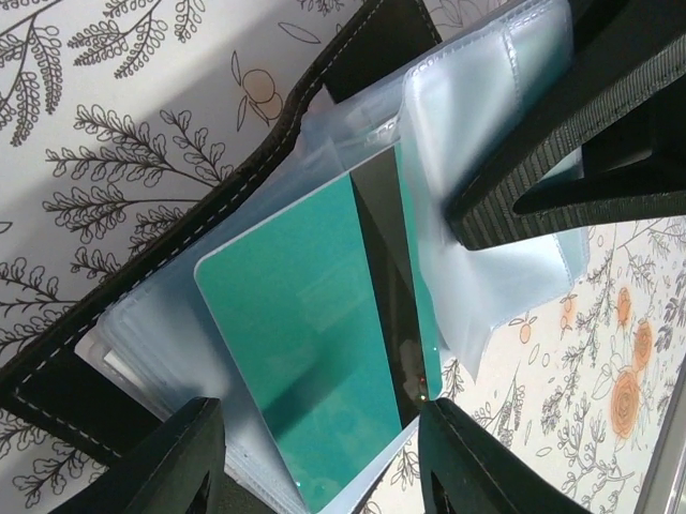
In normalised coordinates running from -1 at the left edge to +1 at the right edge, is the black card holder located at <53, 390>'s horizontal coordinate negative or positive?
negative
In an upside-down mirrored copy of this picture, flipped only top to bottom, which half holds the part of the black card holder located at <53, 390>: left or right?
left
